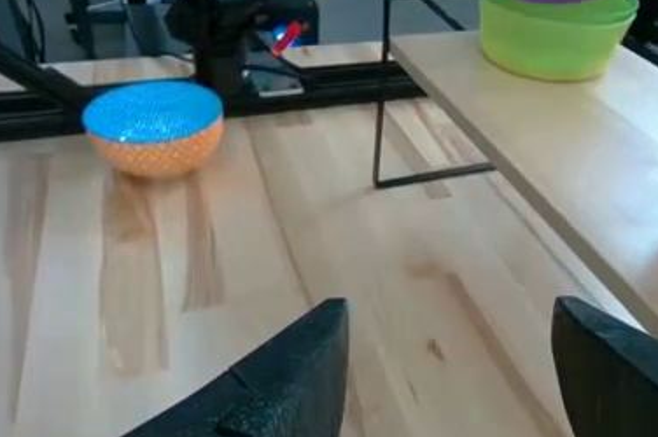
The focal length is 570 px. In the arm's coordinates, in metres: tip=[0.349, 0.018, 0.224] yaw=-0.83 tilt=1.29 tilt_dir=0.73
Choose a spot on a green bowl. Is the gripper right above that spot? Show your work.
Green bowl: at (550, 42)
Going straight down, the gripper lands: below the picture
Gap right in the picture: about 0.085 m
Gap up in the picture: about 0.315 m
Picture right, in the arm's axes = (cos(yaw), sin(yaw)) = (cos(-0.83), sin(-0.83)) = (0.675, -0.738)
Picture up, in the arm's axes = (-sin(yaw), cos(yaw)) = (0.738, 0.675)
Move = gap right * picture right + gap up * picture up = 0.085 * (0.675, -0.738) + 0.315 * (0.738, 0.675) = (0.290, 0.150) m
New position = tip + move = (0.349, 0.018) + (0.290, 0.150) = (0.639, 0.168) m
Distance to move = sqrt(0.290^2 + 0.150^2) = 0.326 m
Lined up (within 0.02 m)? 0.326 >= 0.02, so no
